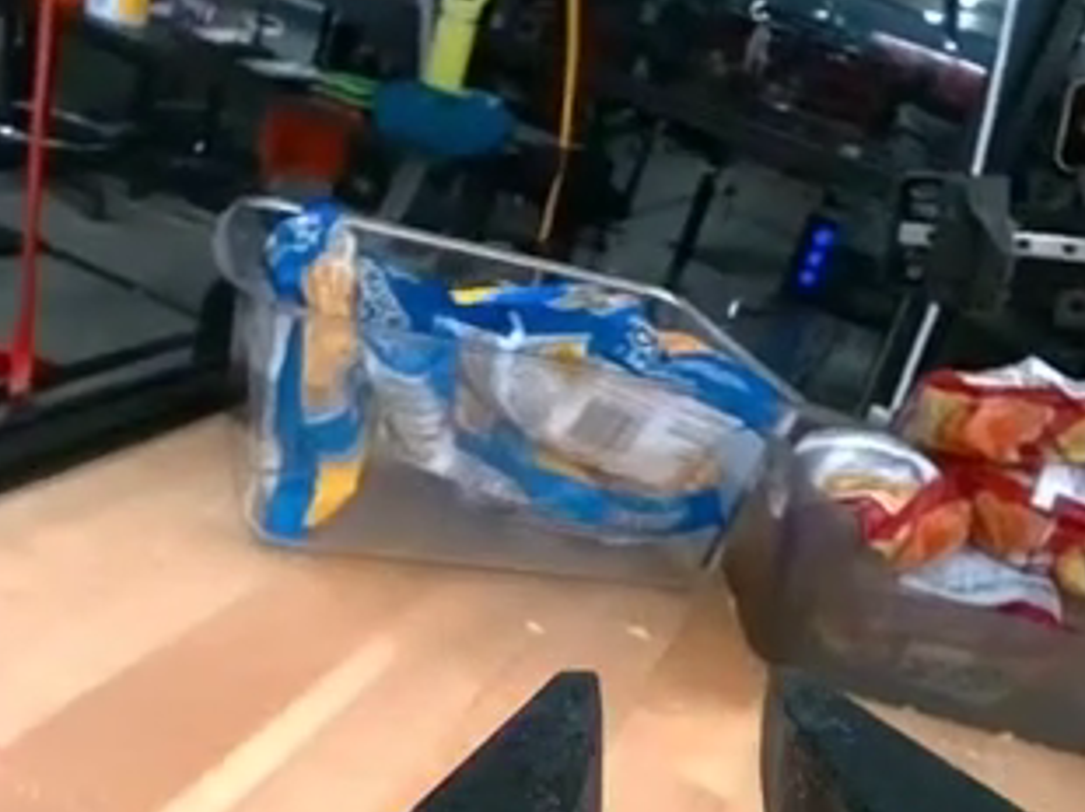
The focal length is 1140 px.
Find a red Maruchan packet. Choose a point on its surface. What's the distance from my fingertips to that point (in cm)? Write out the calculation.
Where the fingertips would meet: pixel (675, 713), depth ≈ 11.0 cm
Red Maruchan packet: pixel (1023, 414), depth ≈ 47.9 cm
Forward = object depth − fingertip depth = 47.9 − 11.0 = 36.9 cm
Right of the fingertips ≈ 18.2 cm
Down from the fingertips ≈ -6.2 cm
Distance = √(forward² + right² + down²) = √(36.9² + 18.2² + (-6.2)²) = 41.6 cm
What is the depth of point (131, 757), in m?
0.328
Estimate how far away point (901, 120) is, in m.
3.405
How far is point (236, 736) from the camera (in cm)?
35.0
